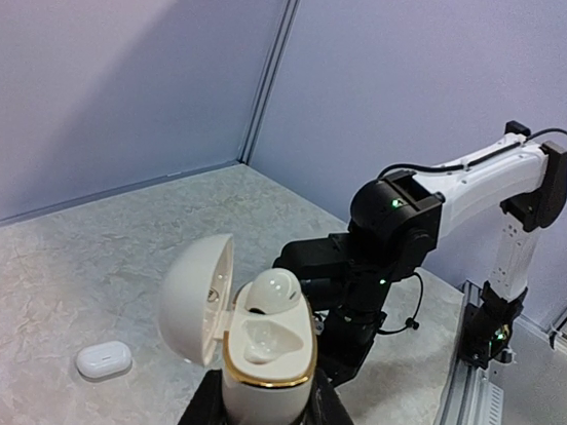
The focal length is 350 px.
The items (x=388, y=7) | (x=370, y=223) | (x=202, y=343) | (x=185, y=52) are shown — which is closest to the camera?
(x=202, y=343)

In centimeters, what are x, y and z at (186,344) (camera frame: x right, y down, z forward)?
(-2.1, 2.8, 7.0)

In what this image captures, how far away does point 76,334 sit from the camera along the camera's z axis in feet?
1.21

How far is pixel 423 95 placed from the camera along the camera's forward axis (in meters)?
0.76

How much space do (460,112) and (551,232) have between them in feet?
1.19

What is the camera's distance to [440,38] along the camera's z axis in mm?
698

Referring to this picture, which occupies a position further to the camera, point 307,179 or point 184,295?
point 307,179

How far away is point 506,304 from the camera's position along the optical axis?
1.741 feet

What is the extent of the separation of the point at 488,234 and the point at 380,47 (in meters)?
0.53

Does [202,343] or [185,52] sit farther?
[185,52]

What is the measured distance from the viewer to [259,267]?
618 mm

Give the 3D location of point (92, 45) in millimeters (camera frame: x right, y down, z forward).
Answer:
(-321, -284, 485)

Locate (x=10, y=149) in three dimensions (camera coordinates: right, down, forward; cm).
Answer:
(-44.6, -10.2, 44.5)

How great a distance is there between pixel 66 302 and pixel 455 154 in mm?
829

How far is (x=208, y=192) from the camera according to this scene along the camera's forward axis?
0.79 metres

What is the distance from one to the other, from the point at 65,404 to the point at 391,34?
0.94m

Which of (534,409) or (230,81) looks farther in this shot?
(230,81)

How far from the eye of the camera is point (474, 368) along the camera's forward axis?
1.763 feet

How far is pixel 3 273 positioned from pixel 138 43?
46.3cm

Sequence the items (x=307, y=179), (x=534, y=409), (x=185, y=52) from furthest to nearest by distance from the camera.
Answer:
(x=307, y=179), (x=185, y=52), (x=534, y=409)

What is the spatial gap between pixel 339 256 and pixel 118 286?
1.092ft

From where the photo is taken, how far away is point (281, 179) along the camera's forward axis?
1.03 metres

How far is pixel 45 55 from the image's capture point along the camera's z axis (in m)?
0.42
